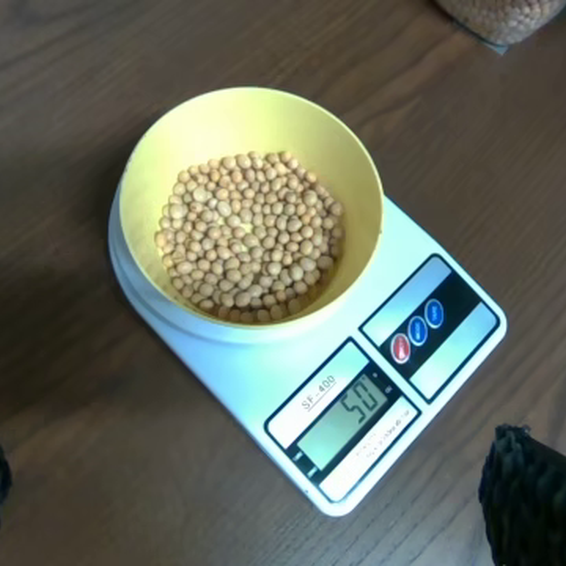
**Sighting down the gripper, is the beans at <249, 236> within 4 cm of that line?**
Yes

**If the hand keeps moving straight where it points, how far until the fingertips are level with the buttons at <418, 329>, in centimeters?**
Roughly 17.6 cm

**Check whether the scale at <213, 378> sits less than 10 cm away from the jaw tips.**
No

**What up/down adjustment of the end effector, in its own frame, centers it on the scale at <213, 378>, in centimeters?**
Down by 8.9 cm

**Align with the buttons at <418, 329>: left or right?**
Right

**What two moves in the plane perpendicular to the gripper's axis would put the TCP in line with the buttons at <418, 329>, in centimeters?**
Right by 9.5 cm, down by 7.6 cm

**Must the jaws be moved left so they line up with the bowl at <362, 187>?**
No

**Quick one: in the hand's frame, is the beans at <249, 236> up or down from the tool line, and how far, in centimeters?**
Down by 2.4 cm

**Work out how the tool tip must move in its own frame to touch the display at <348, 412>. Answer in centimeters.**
Right by 5.2 cm, down by 10.6 cm, forward by 14.1 cm

